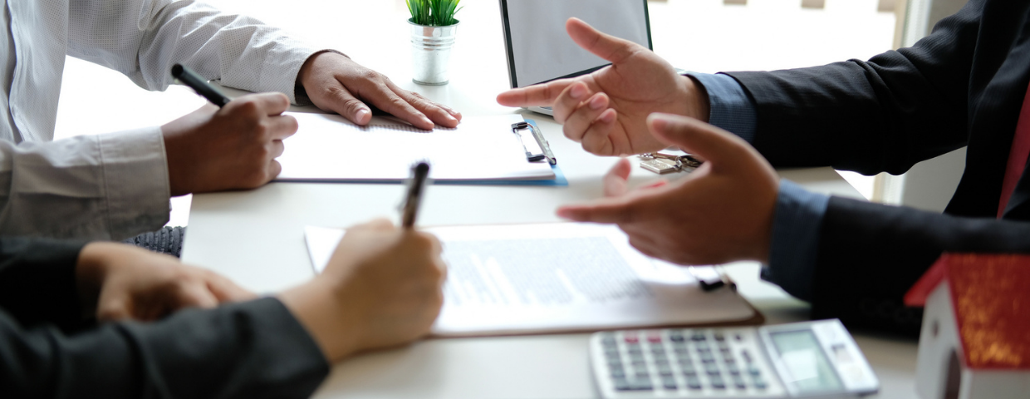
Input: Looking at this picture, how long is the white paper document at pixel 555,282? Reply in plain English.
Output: Approximately 29.5 centimetres.
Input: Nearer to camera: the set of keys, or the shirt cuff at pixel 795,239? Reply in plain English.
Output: The shirt cuff.
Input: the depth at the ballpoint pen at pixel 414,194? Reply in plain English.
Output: Looks like 54.8 centimetres.
